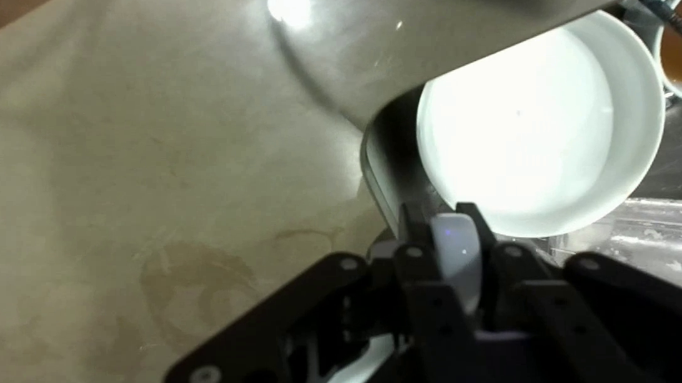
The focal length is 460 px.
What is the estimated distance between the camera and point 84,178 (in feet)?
0.76

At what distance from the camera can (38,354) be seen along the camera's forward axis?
11.28 inches

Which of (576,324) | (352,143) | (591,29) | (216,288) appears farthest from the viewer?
(591,29)

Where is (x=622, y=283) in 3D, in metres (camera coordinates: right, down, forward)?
(0.069, 0.023, 0.109)

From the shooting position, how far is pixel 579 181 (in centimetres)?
31.2

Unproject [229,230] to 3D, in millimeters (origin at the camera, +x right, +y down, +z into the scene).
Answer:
(-56, 20, 235)

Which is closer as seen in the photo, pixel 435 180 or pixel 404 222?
pixel 404 222

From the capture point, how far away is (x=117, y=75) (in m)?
0.21

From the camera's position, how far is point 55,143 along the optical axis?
225 mm

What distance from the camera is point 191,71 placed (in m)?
0.20

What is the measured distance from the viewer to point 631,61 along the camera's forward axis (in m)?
0.29

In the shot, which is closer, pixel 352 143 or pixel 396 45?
pixel 396 45

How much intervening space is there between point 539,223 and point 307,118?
0.20 m

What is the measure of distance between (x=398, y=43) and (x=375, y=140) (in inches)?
1.91

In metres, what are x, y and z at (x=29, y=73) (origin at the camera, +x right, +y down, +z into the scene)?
(-0.140, -0.053, 0.212)

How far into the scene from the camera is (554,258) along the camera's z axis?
0.37 metres

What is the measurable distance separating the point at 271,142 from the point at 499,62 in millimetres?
178

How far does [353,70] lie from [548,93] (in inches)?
6.79

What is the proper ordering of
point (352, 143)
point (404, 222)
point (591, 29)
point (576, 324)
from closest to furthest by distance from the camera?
point (576, 324), point (404, 222), point (352, 143), point (591, 29)

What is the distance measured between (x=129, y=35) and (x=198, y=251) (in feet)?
0.35

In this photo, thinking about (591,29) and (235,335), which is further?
(591,29)

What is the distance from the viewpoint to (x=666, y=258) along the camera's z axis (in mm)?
311

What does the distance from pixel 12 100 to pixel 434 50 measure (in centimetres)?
19.3
